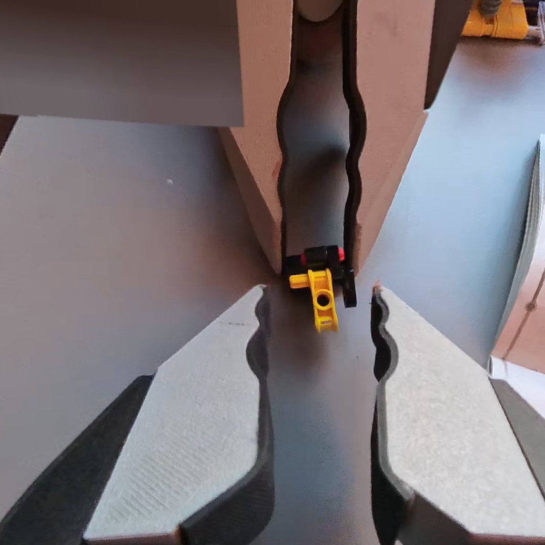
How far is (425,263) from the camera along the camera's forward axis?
0.574 ft

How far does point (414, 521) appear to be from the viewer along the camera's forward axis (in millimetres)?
61

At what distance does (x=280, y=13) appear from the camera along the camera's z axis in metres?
0.142

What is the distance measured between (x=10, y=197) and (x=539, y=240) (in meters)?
0.218

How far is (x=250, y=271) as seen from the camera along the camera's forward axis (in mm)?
179

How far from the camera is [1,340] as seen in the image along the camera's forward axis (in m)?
0.172

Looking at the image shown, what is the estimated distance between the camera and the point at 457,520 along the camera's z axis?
5.7 centimetres

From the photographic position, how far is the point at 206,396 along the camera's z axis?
0.287 ft

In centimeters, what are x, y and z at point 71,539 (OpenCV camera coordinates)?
(-2.9, 4.0, 6.1)

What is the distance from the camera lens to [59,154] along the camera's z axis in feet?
0.700

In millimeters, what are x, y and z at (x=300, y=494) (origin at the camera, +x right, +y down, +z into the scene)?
(11, 78, 137)
